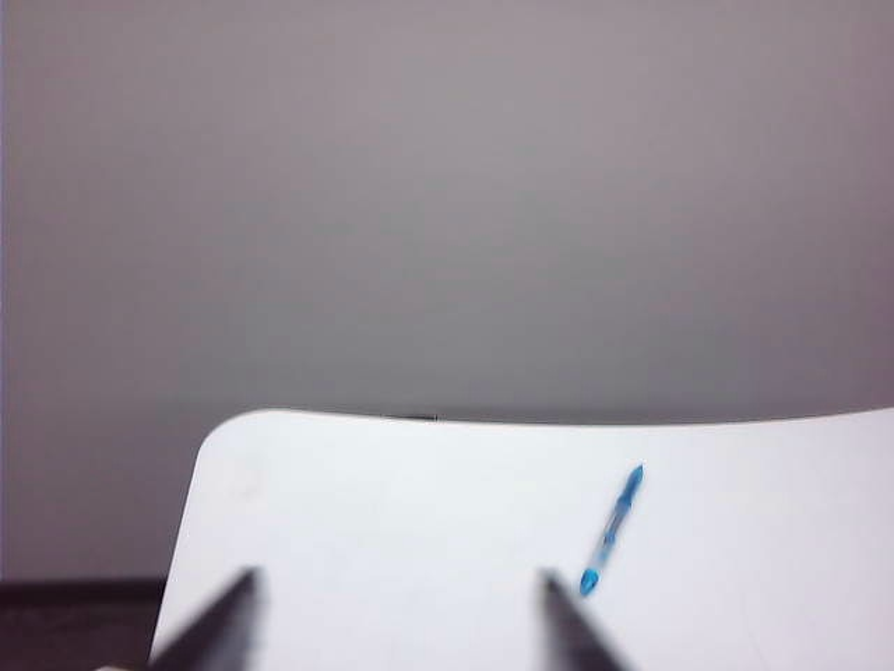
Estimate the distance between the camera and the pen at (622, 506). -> around 45.9cm
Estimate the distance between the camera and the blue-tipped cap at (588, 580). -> around 39.8cm
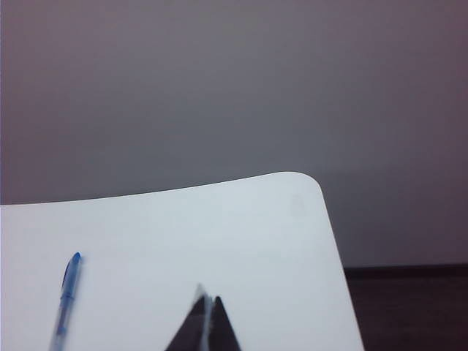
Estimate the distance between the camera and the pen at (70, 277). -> around 38.1cm
